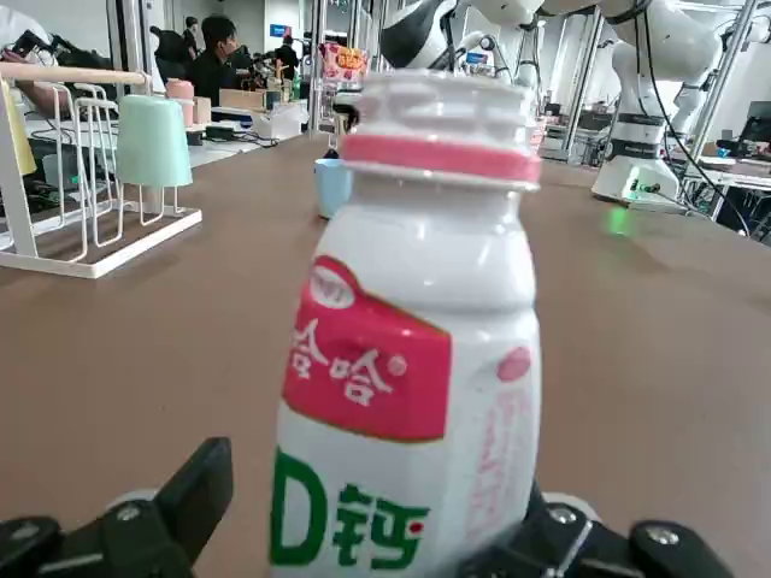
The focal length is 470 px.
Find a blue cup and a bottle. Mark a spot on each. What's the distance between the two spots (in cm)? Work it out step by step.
Blue cup: pixel (333, 177), depth ≈ 70.7 cm
Bottle: pixel (411, 408), depth ≈ 8.3 cm
Gap in the image plane ≈ 21.7 cm
Depth gap = 70.7 − 8.3 = 62.4 cm
Total distance = √(gap in the image plane² + depth gap²) = √(21.7² + 62.4²) = 66.1 cm
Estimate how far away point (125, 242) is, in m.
0.538
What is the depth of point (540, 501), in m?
0.108
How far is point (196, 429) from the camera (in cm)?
27.6
